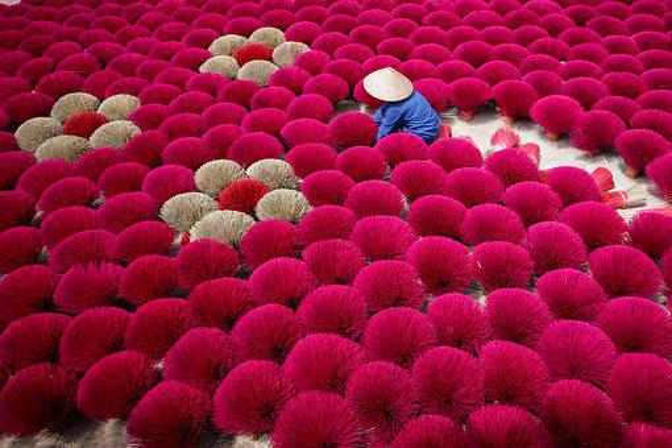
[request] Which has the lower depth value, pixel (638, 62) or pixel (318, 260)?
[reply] Pixel (318, 260), by the look of it.
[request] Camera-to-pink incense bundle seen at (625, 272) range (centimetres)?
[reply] I'd say 477 centimetres.
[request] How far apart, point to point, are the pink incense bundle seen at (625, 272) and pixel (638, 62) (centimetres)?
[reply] The distance is about 282 centimetres.
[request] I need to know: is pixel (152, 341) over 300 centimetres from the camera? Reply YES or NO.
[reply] YES
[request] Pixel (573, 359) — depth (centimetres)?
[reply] Approximately 431 centimetres.
